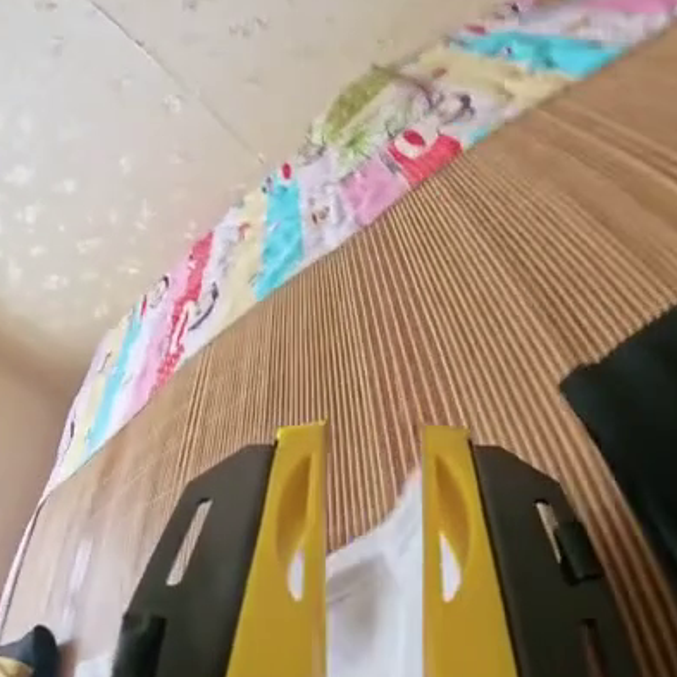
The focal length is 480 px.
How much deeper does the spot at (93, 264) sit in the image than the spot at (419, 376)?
Around 108.1 cm

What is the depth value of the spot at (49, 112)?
Around 121.6 cm

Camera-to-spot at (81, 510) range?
Around 80.1 cm

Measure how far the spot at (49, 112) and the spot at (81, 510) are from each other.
Around 112.8 cm

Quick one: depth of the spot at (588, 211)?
Around 40.4 cm

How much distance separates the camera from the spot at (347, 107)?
Around 110.9 cm

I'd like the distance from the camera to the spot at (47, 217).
Around 140.0 cm

